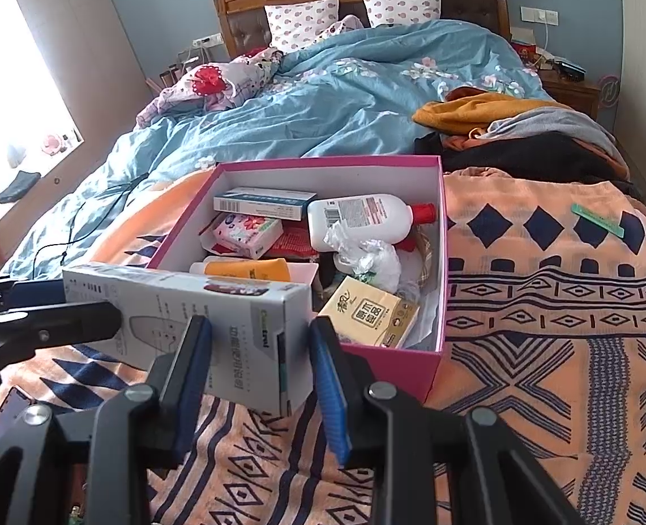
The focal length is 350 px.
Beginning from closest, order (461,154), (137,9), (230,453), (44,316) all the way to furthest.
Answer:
(44,316) → (230,453) → (461,154) → (137,9)

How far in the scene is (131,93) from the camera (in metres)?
2.244

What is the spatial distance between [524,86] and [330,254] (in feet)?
3.589

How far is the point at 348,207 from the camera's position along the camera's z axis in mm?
396

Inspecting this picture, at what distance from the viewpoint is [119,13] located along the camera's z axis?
190.0cm

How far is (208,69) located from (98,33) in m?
1.634

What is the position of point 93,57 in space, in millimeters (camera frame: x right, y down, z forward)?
(-1634, -1521, 1821)

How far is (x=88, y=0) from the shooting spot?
5.217ft

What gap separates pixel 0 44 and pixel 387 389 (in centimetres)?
268.6

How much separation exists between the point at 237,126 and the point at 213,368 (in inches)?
35.07

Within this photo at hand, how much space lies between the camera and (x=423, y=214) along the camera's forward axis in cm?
39.4

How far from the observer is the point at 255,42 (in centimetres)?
185.9

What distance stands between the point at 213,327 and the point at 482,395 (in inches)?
11.07

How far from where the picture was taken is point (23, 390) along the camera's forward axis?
13.77 inches

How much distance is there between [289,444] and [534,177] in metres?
0.569

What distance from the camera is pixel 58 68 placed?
1.580m

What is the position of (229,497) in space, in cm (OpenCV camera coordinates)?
(-7.5, 22.4, 26.5)

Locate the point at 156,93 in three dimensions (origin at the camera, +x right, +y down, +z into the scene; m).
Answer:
(-1.340, -1.408, 2.408)

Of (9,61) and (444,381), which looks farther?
(9,61)

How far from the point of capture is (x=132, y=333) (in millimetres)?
138

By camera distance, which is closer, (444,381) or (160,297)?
(160,297)

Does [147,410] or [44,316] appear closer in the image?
[147,410]

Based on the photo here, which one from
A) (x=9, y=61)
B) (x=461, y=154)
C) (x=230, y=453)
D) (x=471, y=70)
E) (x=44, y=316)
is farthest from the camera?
(x=9, y=61)
